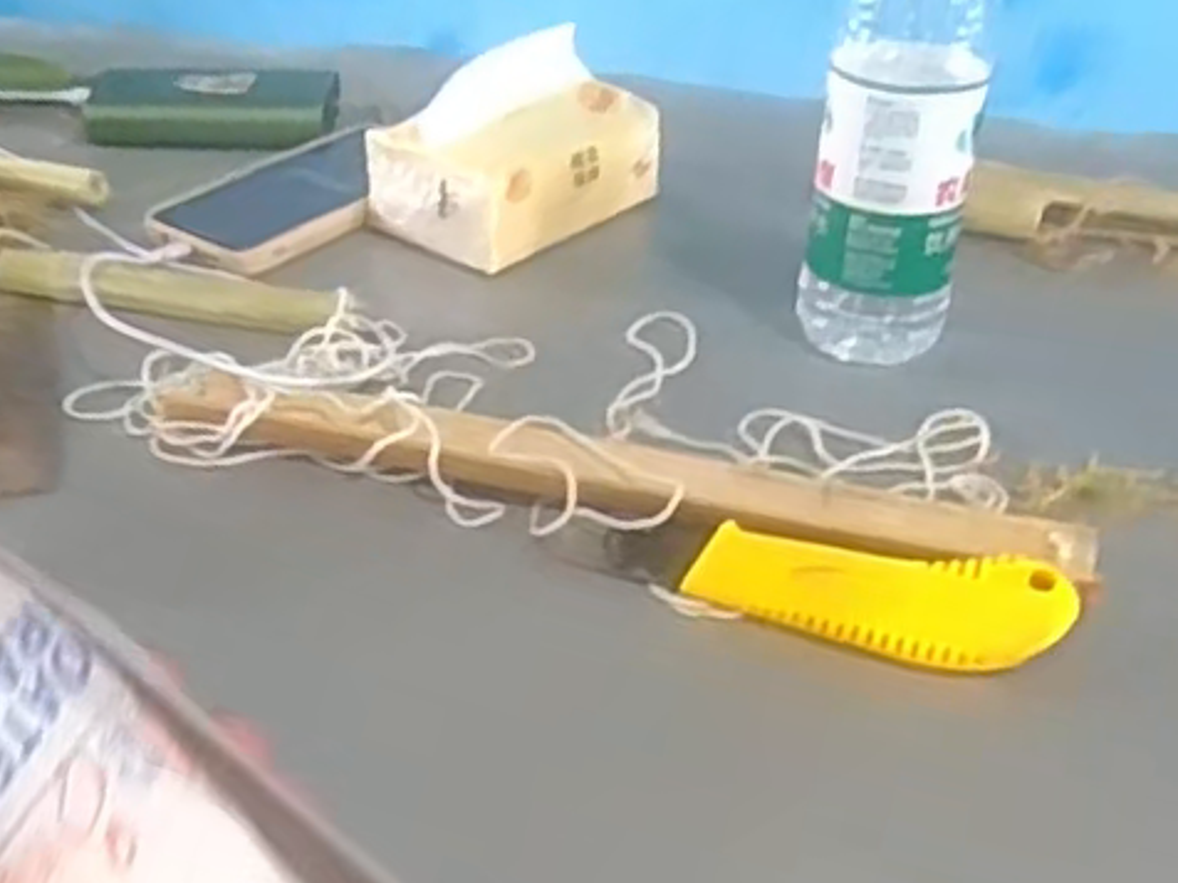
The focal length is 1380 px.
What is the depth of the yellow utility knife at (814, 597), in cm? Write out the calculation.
Edges: (553, 551), (1079, 615)
True size across the view: about 17.6 cm
Size in the image = sqrt((1079 - 553)^2 + (615 - 551)^2) = 530 px
Distance from the camera = focal length * true size / size in the image = 1380 * 17.6 / 530 = 45.8 cm
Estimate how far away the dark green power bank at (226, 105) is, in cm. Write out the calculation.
Edges: (82, 109), (339, 109)
True size across the view: about 14.9 cm
Size in the image = 339 - 82 = 257 px
Distance from the camera = focal length * true size / size in the image = 1380 * 14.9 / 257 = 80.0 cm
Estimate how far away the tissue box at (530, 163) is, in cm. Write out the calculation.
Edges: (371, 222), (636, 95)
True size across the view: about 14.9 cm
Size in the image = sqrt((636 - 371)^2 + (222 - 95)^2) = 294 px
Distance from the camera = focal length * true size / size in the image = 1380 * 14.9 / 294 = 69.9 cm
